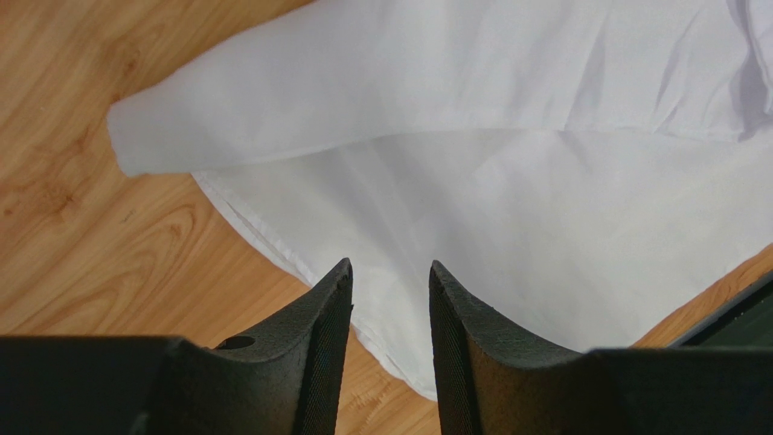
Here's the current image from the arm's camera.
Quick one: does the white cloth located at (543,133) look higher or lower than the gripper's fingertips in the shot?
higher
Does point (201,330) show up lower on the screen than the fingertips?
yes
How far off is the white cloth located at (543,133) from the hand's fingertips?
170 mm
